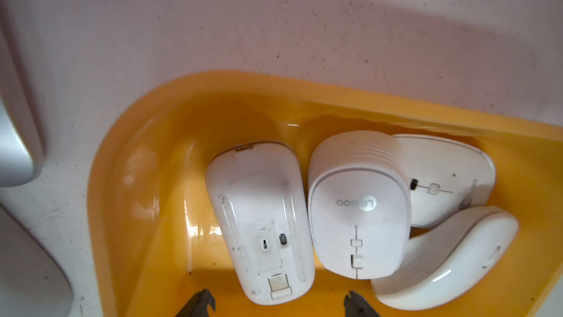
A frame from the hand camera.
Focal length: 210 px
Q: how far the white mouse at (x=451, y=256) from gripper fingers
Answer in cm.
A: About 11.5 cm.
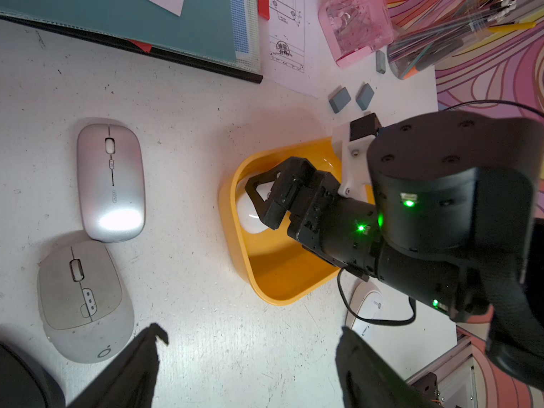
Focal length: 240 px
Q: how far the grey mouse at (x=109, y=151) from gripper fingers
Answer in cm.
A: About 21.6 cm.
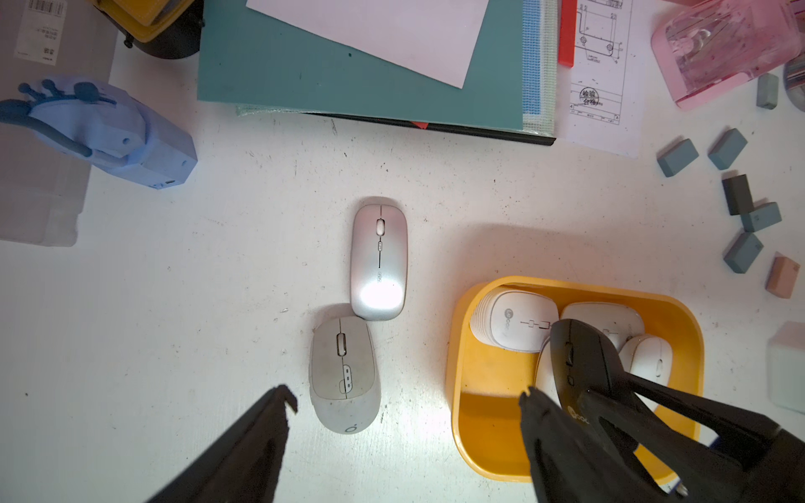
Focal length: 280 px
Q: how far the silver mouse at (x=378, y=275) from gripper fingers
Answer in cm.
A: About 18.2 cm.
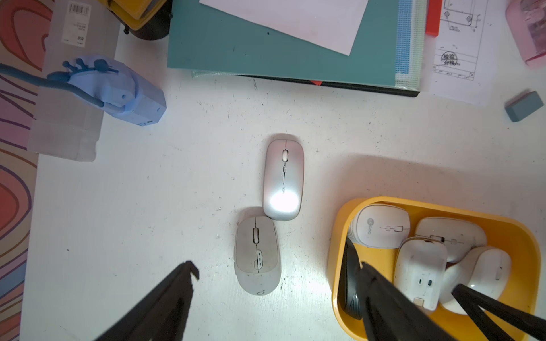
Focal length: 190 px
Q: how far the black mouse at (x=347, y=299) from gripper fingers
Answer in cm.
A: About 19.4 cm.
